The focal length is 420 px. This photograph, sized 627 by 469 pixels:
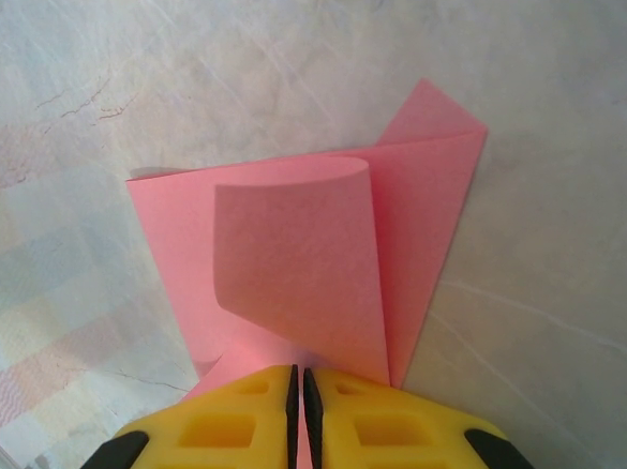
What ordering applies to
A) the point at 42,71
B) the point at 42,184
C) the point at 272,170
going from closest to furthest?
the point at 272,170, the point at 42,71, the point at 42,184

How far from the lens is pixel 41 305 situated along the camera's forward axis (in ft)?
0.608

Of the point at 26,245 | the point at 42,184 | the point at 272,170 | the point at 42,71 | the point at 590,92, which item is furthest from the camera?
the point at 26,245

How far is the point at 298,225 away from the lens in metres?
0.075

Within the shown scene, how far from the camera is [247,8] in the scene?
0.212ft

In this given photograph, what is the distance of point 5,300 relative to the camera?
21.7 centimetres

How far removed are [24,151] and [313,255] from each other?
114 millimetres

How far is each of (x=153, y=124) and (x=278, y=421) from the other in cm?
6.4

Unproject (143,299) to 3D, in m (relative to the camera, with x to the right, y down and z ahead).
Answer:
(-0.051, 0.019, 0.125)

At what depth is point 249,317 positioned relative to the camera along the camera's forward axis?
0.093 m

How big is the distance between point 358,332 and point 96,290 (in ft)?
0.345

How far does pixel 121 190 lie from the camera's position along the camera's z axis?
107 millimetres

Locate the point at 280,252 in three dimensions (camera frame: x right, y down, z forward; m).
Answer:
(-0.006, 0.003, 0.080)

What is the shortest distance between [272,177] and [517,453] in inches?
2.19

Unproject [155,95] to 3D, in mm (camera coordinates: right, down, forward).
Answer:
(-32, -29, 85)

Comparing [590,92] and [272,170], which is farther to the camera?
[272,170]

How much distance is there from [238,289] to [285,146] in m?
0.035

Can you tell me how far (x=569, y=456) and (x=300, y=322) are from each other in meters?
0.048

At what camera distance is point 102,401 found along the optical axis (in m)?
0.188

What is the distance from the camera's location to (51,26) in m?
0.096

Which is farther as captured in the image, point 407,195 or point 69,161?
point 69,161

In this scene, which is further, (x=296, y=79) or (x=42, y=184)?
(x=42, y=184)

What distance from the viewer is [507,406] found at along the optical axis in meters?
0.067
